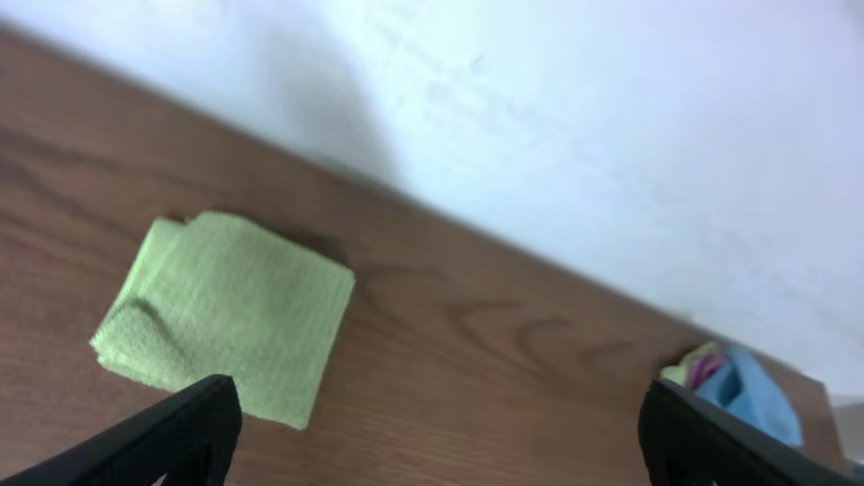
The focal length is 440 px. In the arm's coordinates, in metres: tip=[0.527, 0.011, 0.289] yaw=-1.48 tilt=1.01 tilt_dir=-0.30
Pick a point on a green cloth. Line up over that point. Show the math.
Green cloth: pixel (230, 305)
Where the gripper would land: (222, 433)
Offset right in the image: about -0.016 m
Offset up in the image: about 0.086 m
Image right, in the arm's axes = (cos(yaw), sin(yaw)) = (cos(-1.48), sin(-1.48)) = (0.091, -0.996)
Image up, in the arm's axes = (-sin(yaw), cos(yaw)) = (0.996, 0.091)
Move = offset right * image right + offset up * image up = -0.016 * (0.091, -0.996) + 0.086 * (0.996, 0.091) = (0.084, 0.024) m
Target = tip + move = (0.527, 0.011) + (0.084, 0.024) = (0.611, 0.035) m
Distance to move = sqrt(0.084^2 + 0.024^2) = 0.087 m
Lined up before moving (within 0.02 m)? 0.087 >= 0.02, so no
